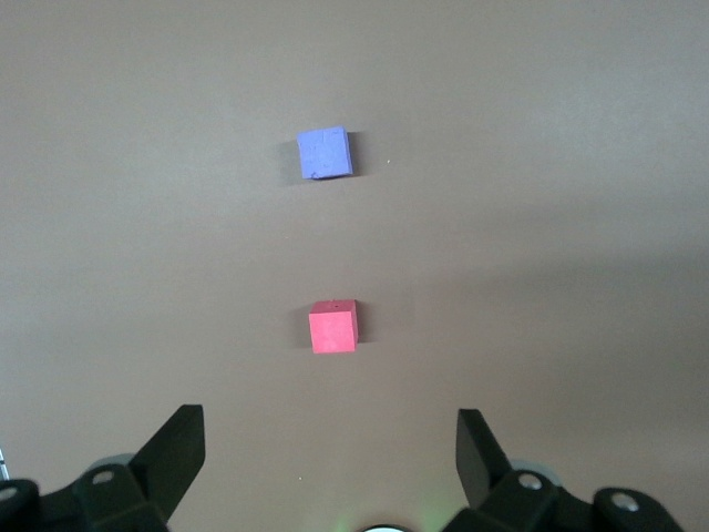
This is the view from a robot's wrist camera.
Question: In the camera on the hand, the purple block @ (324, 149) is how much up or down from the gripper center line?
Answer: up by 18.4 cm

Question: How far is the purple block @ (324, 149) laterally from where the fingertips are?
Answer: left by 3.4 cm

Question: How much further along its pointing direction must the tool tip go to reach the level of the purple block @ (324, 149)?
Answer: 40.5 cm

Question: What is the distance between the camera and the red block @ (334, 318)?
Answer: 59.5 cm

